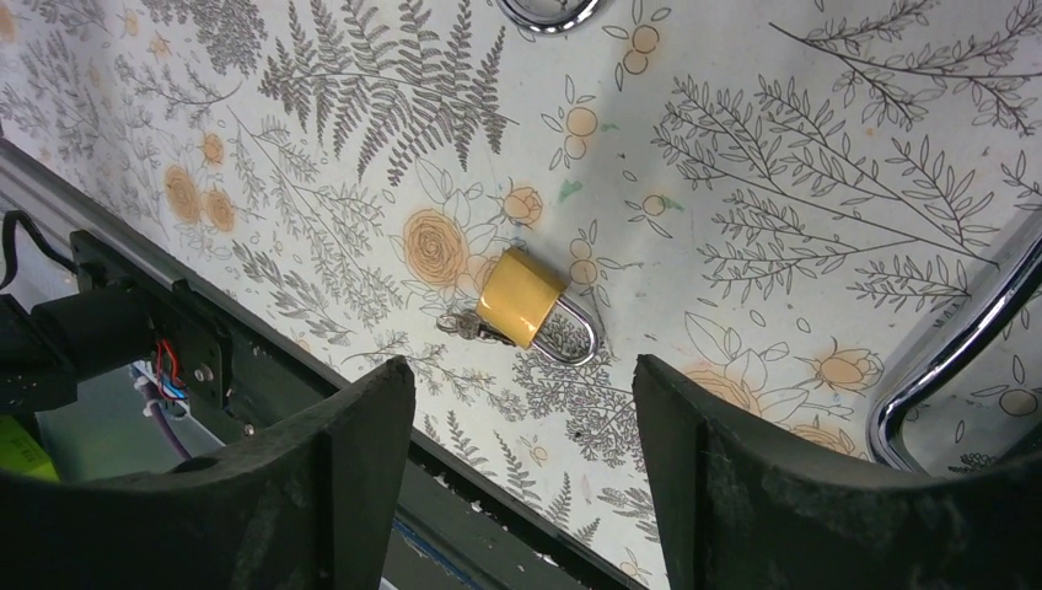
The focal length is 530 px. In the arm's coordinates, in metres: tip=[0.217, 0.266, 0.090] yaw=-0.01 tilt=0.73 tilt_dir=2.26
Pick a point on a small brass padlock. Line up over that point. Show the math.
Small brass padlock: at (522, 289)
Going straight down, the gripper lands at: (629, 284)
Error right in the picture: about -0.044 m
Error up in the picture: about -0.005 m
Picture right, in the arm's axes = (cos(yaw), sin(yaw)) = (cos(-0.01), sin(-0.01)) = (1.000, -0.010)
Picture up, in the arm's axes = (-sin(yaw), cos(yaw)) = (0.010, 1.000)
Move = error right * picture right + error up * picture up = -0.044 * (1.000, -0.010) + (-0.005) * (0.010, 1.000) = (-0.044, -0.005) m
Target = tip + move = (0.217, 0.266) + (-0.044, -0.005) = (0.173, 0.261) m
Distance to move = sqrt((-0.044)^2 + (-0.005)^2) = 0.044 m
Lined up to begin with (within 0.02 m)? 0.044 >= 0.02, so no
